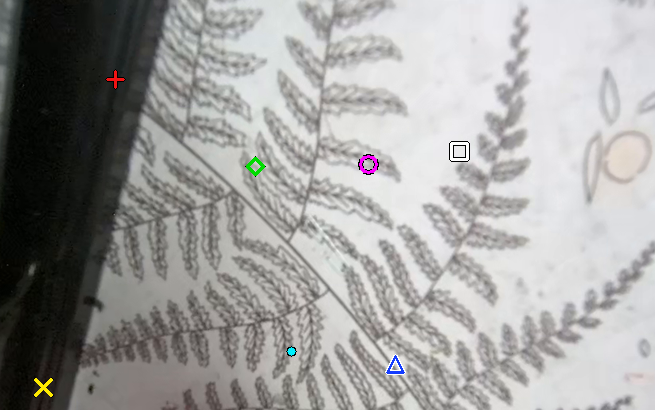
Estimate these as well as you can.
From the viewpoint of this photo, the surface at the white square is nine centimetres away.
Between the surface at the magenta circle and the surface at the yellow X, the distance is seven centimetres.
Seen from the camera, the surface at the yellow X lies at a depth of nine centimetres.
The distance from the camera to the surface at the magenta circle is nine centimetres.
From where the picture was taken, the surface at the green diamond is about nine centimetres away.
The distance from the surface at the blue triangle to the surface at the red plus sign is seven centimetres.
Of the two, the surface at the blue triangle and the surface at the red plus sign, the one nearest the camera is the surface at the red plus sign.
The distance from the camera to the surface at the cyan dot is ten centimetres.
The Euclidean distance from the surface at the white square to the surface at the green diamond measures three centimetres.
